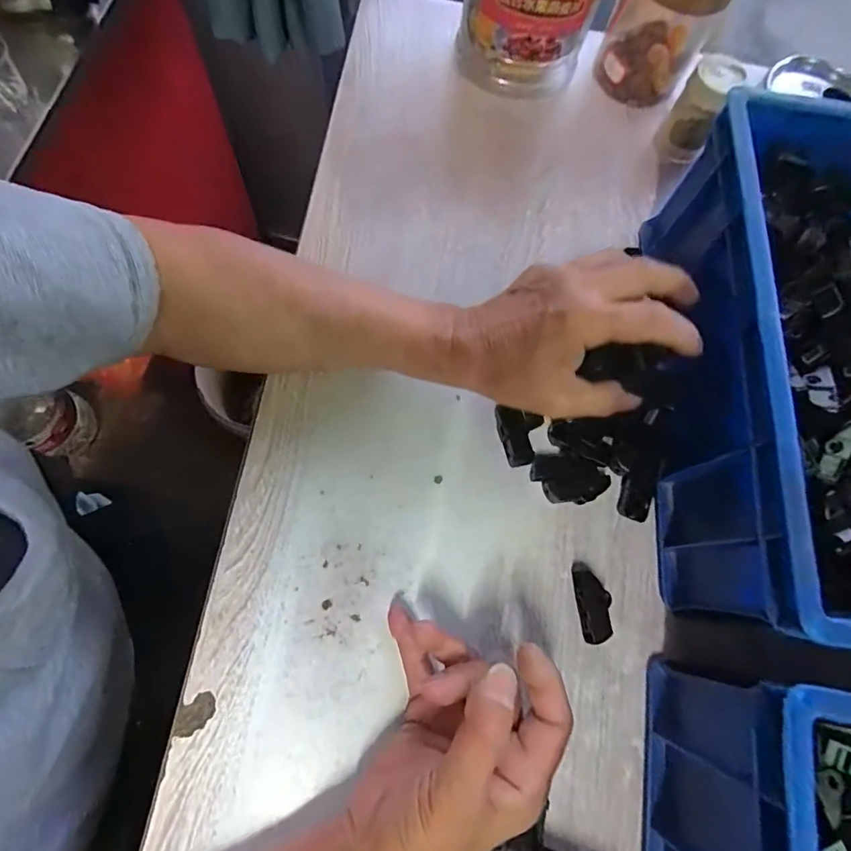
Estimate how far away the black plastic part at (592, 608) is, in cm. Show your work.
Endpoints: (582, 561), (598, 645)
Actual size: about 5.7 cm
Size in pixels = sqrt((598 - 582)^2 + (645 - 561)^2) = 86 px
Focal length: about 490 px
Distance from the camera = focal length * actual size / size in pixels = 490 * 5.7 / 86 = 32.5 cm
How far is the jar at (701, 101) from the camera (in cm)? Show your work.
Endpoints: (731, 57), (665, 161)
Actual size: about 11.0 cm
Size in pixels = sqrt((731 - 665)^2 + (161 - 57)^2) = 123 px
Distance from the camera = focal length * actual size / size in pixels = 490 * 11.0 / 123 = 43.8 cm
